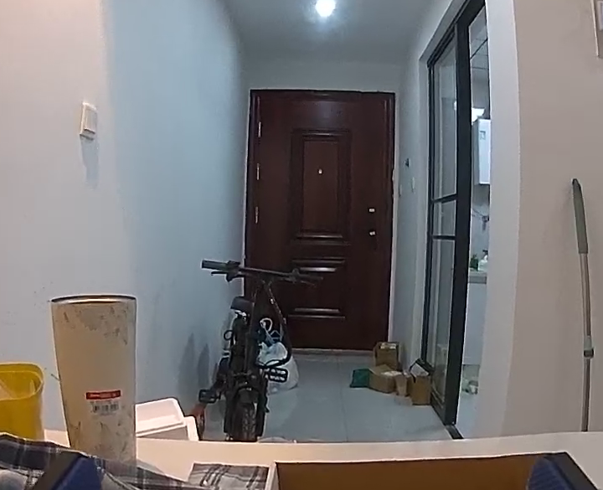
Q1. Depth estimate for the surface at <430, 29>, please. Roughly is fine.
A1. 2.9 meters

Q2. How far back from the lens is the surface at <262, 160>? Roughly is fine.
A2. 4.3 meters

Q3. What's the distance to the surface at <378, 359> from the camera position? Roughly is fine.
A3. 3.5 meters

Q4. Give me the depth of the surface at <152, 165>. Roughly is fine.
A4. 1.9 meters

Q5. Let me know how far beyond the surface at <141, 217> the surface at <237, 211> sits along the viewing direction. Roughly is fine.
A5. 2.0 meters

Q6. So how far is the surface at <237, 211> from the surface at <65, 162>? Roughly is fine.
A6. 2.7 meters

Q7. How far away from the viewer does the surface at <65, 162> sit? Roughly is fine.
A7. 1.2 meters

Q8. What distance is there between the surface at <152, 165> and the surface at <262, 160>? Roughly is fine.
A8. 2.4 meters

